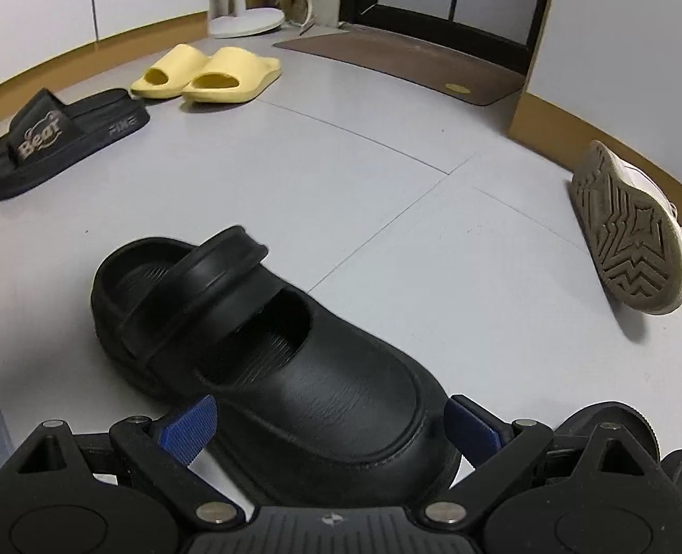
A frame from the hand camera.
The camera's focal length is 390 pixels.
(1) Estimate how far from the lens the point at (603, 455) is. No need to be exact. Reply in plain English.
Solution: That's 3 inches.
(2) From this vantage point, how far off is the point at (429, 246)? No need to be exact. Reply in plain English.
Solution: 15 inches, roughly.
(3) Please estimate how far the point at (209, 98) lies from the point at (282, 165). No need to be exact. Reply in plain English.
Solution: That's roughly 8 inches.
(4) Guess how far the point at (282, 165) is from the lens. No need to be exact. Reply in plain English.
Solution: Estimated at 18 inches.
